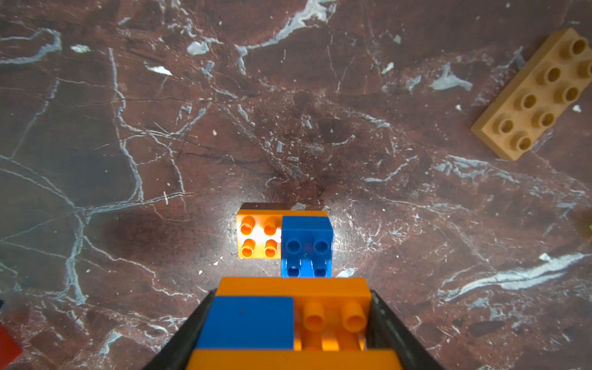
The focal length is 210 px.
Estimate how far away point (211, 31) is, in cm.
12.6
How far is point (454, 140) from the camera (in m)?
0.138
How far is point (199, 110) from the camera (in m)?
0.137
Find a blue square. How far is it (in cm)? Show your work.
Pixel: (250, 320)
Edge pixels: (205, 323), (293, 323)
Apparent size = 293 - 205 = 88 px
Actual size ~ 3.2 cm
Distance from the camera = focal length * actual size / apparent size = 210 * 3.2 / 88 = 7.6 cm
